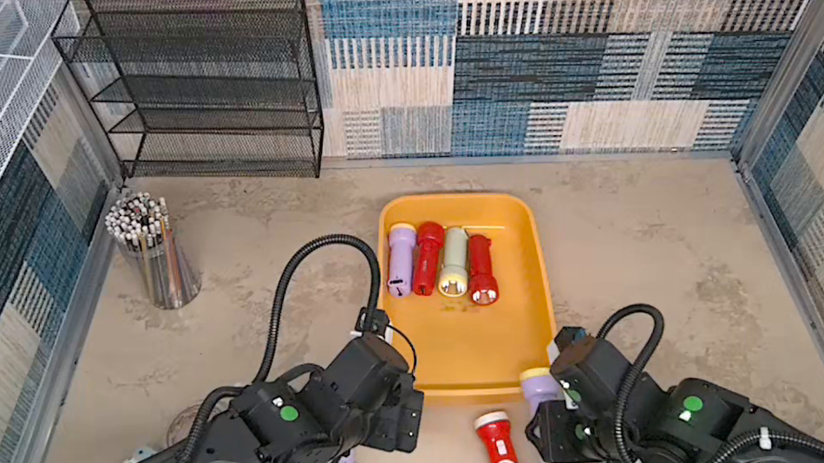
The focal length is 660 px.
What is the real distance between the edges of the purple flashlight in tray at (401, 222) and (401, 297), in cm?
13.1
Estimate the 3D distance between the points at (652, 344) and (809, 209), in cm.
63.8
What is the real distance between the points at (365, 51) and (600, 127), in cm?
46.2
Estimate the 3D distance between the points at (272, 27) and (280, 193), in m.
0.295
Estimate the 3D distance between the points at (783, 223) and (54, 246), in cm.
123.9
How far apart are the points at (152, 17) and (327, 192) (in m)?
0.400
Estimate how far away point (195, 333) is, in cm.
102.9
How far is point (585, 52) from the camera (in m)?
1.098
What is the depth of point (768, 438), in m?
0.524
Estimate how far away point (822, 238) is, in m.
1.053
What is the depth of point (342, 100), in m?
1.165
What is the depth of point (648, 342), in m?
0.633
